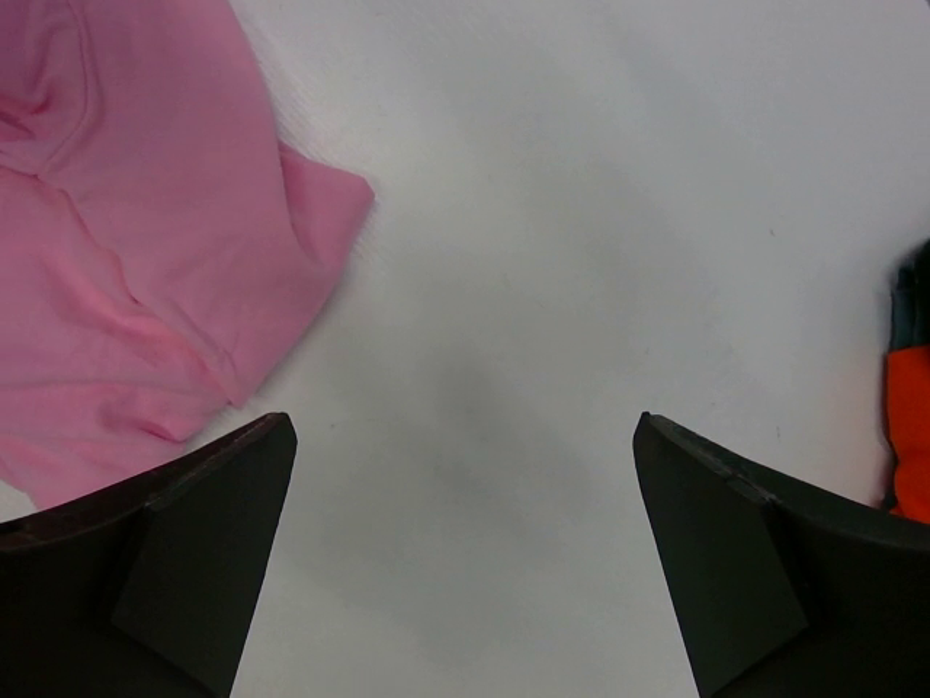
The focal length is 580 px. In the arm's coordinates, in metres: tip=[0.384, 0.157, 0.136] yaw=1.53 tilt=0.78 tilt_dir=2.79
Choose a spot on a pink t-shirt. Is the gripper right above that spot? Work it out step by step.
Pink t-shirt: at (131, 262)
Spot straight below the gripper: (384, 359)
Offset right in the image: about -0.100 m
Offset up in the image: about 0.046 m
Image right, in the arm's axes = (cos(yaw), sin(yaw)) = (cos(1.53), sin(1.53)) = (0.041, 0.999)
Image up, in the arm's axes = (-sin(yaw), cos(yaw)) = (-0.999, 0.041)
Move = offset right * image right + offset up * image up = -0.100 * (0.041, 0.999) + 0.046 * (-0.999, 0.041) = (-0.050, -0.098) m
New position = tip + move = (0.384, 0.157) + (-0.050, -0.098) = (0.334, 0.059) m
Length of the move = sqrt((-0.050)^2 + (-0.098)^2) = 0.110 m
Lined up (within 0.02 m)? 0.110 >= 0.02, so no
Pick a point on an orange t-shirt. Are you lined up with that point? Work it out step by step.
Orange t-shirt: at (913, 429)
Spot straight below the gripper: (384, 359)
Offset right in the image: about 0.316 m
Offset up in the image: about -0.057 m
Image right, in the arm's axes = (cos(yaw), sin(yaw)) = (cos(1.53), sin(1.53)) = (0.041, 0.999)
Image up, in the arm's axes = (-sin(yaw), cos(yaw)) = (-0.999, 0.041)
Move = offset right * image right + offset up * image up = 0.316 * (0.041, 0.999) + (-0.057) * (-0.999, 0.041) = (0.070, 0.313) m
New position = tip + move = (0.384, 0.157) + (0.070, 0.313) = (0.454, 0.470) m
Length of the move = sqrt(0.070^2 + 0.313^2) = 0.321 m
Lined up (within 0.02 m)? 0.321 >= 0.02, so no
